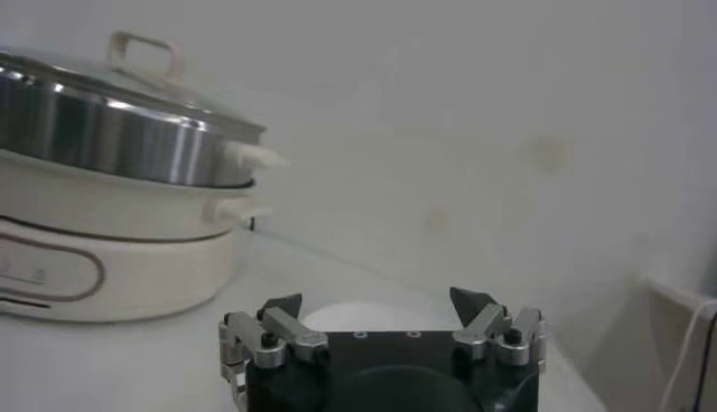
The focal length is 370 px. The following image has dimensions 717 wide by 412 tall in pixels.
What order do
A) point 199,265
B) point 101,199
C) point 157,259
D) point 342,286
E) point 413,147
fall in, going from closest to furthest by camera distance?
point 101,199 < point 157,259 < point 199,265 < point 342,286 < point 413,147

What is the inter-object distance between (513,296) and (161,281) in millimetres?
612

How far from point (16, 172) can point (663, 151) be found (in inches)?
34.46

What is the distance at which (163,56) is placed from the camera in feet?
2.565

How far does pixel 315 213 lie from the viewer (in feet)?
2.439

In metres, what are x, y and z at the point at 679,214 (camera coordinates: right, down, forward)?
(0.565, 0.003, 0.648)

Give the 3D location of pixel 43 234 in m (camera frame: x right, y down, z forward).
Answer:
(-0.271, 0.018, 0.311)

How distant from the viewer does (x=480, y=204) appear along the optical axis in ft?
2.281

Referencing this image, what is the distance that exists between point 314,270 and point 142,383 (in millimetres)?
364

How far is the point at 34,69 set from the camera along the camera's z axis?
29.8 cm

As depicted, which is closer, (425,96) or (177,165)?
(177,165)

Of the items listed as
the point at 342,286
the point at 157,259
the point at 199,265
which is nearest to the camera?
the point at 157,259

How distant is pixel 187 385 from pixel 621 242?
72.7cm

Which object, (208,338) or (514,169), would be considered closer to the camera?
(208,338)

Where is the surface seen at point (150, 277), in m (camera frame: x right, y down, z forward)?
(-0.206, 0.063, 0.359)

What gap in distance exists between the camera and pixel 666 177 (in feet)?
2.102

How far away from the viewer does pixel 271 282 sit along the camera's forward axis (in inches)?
22.00

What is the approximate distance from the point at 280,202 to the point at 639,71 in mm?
680

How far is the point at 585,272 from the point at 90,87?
0.782 m

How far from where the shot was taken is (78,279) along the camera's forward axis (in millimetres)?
326

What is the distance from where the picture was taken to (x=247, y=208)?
0.403m

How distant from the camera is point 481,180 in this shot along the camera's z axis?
27.04 inches
